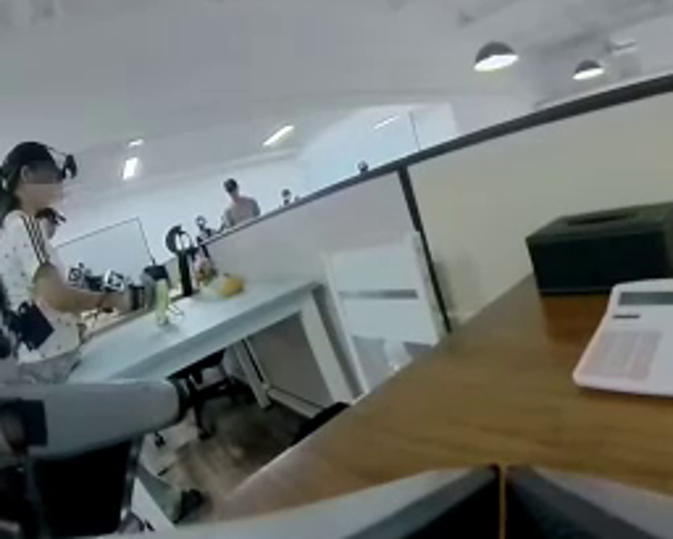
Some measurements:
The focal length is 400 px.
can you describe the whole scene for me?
it's a tilted view of a bright indoor workspace with a wooden desk in front, holding a dark box and a white device with keys. behind a low partition there's a white table with some items on it, and a person in a dark cap and white top stands beside it. another person is visible further back, and lights hang from the ceiling.

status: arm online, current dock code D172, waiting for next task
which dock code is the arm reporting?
D172

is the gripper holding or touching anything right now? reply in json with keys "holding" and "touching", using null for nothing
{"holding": null, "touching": null}

Work out how far the spot at pixel (x=227, y=256) is from the camera's viewpoint. Report lengths in feet. No need to be exact. Digits only.
7

How far does the camera sit from the spot at pixel (x=277, y=48)? Report lengths in feet. No need to be exact. Digits only.
13

Can you tell me which is farther away, the spot at pixel (x=161, y=148) or the calculator at (x=653, y=335)?
spot at pixel (x=161, y=148)

What is the depth value of the spot at pixel (x=245, y=101)? Report lengths in feet. No need to be exact. Digits only.
14

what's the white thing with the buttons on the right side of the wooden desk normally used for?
doing math calculations

